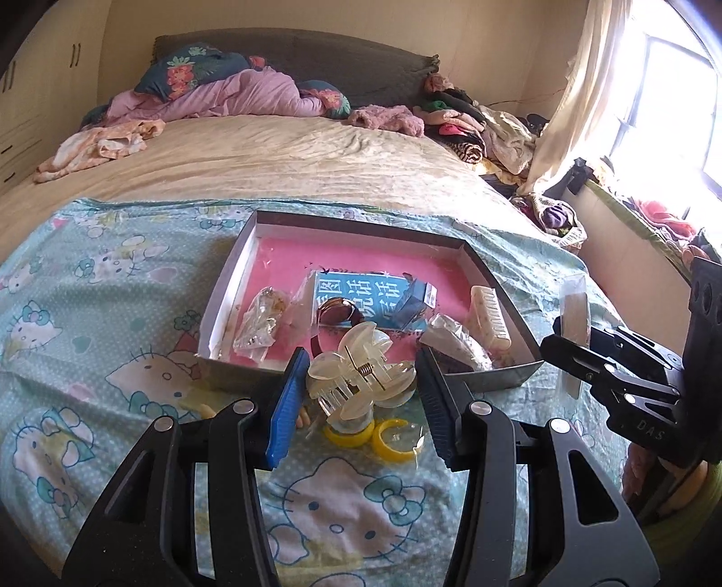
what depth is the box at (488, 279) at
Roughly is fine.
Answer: 33 cm
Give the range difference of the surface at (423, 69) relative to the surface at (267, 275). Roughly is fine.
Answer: 124 cm
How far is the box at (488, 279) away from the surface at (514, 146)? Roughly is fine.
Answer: 161 cm
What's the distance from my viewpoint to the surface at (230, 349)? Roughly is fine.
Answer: 20 cm
